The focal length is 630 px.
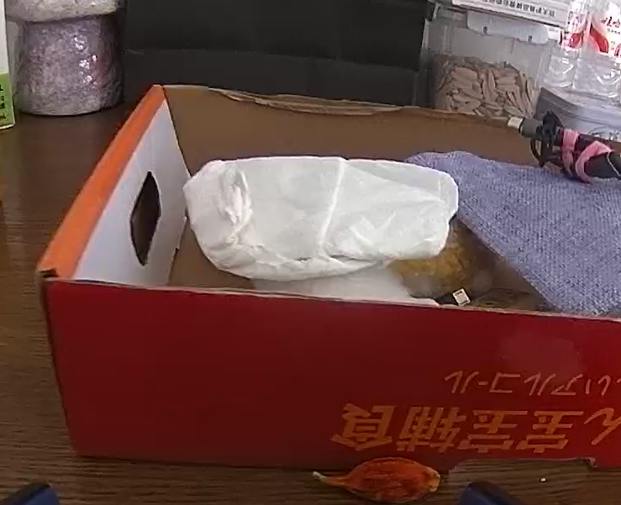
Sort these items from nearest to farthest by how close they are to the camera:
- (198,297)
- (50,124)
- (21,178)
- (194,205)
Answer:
(198,297) < (194,205) < (21,178) < (50,124)

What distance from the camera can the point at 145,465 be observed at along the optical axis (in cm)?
19.4

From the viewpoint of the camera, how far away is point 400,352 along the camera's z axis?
174 millimetres

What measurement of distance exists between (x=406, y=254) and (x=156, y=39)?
382mm

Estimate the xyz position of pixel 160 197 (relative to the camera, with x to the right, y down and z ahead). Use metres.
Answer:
(-0.073, -0.028, 0.301)

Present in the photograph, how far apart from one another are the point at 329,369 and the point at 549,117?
0.611 feet

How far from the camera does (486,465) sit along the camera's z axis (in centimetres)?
21.1

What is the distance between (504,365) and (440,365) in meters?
0.020

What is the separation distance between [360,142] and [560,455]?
22.8 centimetres

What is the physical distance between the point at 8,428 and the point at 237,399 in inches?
3.57

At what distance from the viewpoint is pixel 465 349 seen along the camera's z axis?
0.174 meters

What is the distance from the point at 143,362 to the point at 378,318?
0.067 meters

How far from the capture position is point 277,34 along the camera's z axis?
51.4cm

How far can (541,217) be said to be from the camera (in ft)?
0.835

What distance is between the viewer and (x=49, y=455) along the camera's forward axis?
0.632 feet

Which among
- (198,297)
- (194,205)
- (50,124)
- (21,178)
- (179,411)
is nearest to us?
(198,297)

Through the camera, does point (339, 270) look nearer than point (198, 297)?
No

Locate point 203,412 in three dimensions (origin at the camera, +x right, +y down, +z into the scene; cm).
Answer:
(-3.2, 4.8, 18.2)

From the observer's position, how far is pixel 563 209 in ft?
0.834

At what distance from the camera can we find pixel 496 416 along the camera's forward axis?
0.190 m

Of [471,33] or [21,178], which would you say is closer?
[21,178]

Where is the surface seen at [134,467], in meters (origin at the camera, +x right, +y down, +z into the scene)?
(-0.058, 0.070, 0.193)

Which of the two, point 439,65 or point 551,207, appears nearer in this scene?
point 551,207
